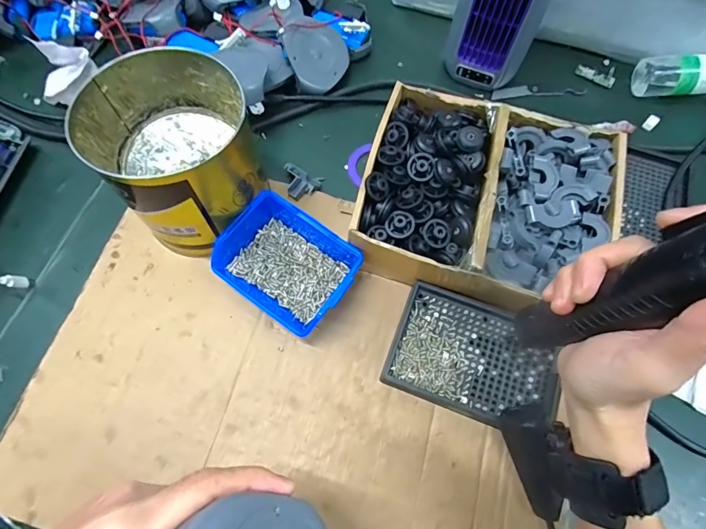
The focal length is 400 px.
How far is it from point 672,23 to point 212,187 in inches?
20.21

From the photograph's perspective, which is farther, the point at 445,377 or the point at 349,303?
the point at 349,303

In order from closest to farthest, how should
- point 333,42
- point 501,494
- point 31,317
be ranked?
point 501,494, point 31,317, point 333,42

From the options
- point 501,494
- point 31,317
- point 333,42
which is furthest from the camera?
point 333,42

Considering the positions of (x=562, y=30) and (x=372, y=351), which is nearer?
(x=372, y=351)

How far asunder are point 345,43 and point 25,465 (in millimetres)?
492

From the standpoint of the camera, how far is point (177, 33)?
1.452 feet

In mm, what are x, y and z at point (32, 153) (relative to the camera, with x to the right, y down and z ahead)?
(-323, -112, 409)

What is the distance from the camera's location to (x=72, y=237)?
1.260 ft

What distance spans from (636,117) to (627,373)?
0.39 m

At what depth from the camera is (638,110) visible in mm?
455

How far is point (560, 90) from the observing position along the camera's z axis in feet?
1.53

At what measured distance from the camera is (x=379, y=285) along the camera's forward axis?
36.9 centimetres

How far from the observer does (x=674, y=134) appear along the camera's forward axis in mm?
439

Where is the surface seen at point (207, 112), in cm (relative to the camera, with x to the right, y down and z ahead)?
(-13.0, -13.6, 36.2)

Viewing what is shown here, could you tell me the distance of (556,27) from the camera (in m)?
0.47

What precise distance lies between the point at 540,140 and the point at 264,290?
27.4cm

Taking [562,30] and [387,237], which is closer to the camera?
[387,237]

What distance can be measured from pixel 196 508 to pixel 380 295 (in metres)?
0.22

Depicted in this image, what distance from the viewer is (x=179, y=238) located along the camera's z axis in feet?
1.12

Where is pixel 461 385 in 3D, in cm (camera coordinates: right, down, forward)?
(8.7, 9.8, 32.6)

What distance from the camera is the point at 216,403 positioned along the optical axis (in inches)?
12.89

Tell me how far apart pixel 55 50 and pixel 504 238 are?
1.573 feet
